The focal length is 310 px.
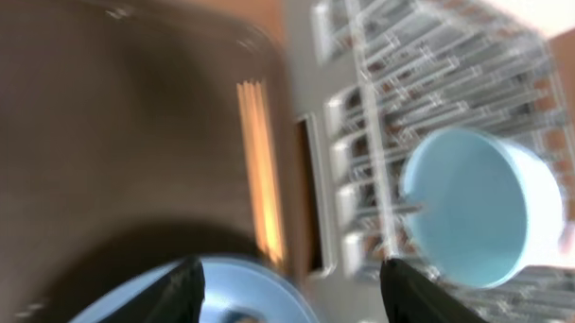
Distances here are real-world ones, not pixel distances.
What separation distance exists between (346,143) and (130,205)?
176mm

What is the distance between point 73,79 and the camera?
221mm

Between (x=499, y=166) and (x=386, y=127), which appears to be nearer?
(x=499, y=166)

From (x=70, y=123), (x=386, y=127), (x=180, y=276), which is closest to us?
(x=180, y=276)

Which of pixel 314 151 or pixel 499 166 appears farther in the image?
pixel 314 151

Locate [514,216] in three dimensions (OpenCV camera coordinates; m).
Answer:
(0.171, 0.042, 0.225)

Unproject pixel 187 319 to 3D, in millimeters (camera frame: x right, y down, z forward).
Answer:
(-27, 43, 82)

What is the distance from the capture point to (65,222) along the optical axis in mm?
202

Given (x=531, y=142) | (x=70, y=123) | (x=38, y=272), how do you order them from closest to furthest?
(x=38, y=272) < (x=70, y=123) < (x=531, y=142)

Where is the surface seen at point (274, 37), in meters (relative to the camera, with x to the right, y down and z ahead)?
(-0.013, -0.127, 0.316)

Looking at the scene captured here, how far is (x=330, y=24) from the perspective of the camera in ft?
0.948

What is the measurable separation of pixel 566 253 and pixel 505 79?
30.0cm

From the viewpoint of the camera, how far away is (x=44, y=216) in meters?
0.197

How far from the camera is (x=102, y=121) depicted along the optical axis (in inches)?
8.88

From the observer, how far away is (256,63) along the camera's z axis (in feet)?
0.991

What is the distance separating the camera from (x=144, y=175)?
9.15 inches

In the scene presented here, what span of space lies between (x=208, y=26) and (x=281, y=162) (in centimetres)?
14.2

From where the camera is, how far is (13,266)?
0.609ft

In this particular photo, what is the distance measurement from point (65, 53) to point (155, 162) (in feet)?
0.324

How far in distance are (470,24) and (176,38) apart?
423mm

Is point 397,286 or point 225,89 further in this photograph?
point 225,89

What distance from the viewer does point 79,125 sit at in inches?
8.58

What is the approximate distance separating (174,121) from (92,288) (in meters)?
0.132
